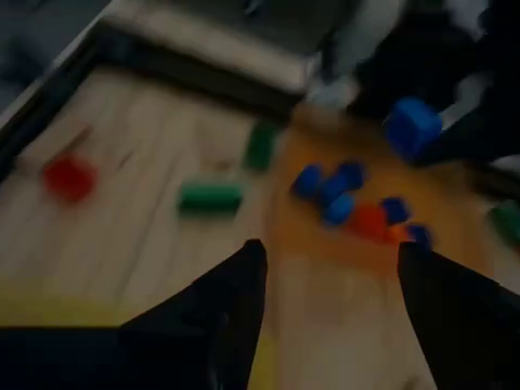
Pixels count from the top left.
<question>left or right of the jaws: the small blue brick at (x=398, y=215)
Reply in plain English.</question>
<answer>Right!</answer>
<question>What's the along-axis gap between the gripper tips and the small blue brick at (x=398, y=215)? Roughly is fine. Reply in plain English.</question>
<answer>32 centimeters from the fingertips.</answer>
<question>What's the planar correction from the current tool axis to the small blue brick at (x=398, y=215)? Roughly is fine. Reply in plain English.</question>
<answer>Shift 11 centimeters right and 12 centimeters down.</answer>
